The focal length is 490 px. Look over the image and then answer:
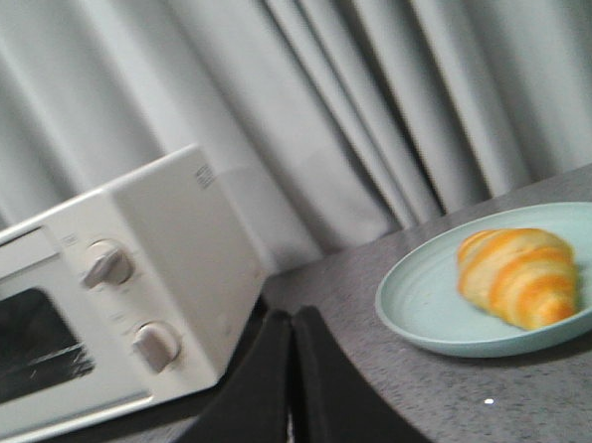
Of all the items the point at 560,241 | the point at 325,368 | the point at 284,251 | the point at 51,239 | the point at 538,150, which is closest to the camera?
the point at 325,368

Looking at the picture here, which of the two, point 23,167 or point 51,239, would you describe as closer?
point 51,239

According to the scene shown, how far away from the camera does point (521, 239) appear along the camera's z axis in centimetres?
34.4

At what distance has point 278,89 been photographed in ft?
2.069

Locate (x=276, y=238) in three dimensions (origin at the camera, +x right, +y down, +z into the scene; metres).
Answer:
(-0.027, 0.024, 0.663)

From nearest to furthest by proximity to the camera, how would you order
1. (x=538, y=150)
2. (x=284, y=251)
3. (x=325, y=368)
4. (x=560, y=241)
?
(x=325, y=368) → (x=560, y=241) → (x=538, y=150) → (x=284, y=251)

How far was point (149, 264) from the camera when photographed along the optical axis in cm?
37.7

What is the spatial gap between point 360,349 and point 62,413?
270 mm

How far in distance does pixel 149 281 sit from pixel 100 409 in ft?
0.449

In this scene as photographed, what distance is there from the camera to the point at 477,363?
0.323m

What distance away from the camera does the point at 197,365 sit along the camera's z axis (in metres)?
0.397

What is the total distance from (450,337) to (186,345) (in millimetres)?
203

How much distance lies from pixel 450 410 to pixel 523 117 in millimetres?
407

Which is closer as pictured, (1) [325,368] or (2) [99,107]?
(1) [325,368]

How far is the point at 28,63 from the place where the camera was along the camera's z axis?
2.135ft

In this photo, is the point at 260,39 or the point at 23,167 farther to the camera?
the point at 23,167

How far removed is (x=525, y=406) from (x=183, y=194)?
326mm

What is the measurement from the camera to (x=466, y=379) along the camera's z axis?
12.34 inches

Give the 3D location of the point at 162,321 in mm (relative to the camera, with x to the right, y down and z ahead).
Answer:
(-106, 80, 391)

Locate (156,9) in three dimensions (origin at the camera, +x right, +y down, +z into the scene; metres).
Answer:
(-0.180, -0.275, 0.630)

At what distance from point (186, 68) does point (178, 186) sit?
9.56 inches

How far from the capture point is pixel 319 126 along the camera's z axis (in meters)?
0.626

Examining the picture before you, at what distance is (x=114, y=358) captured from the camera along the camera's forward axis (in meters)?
0.412
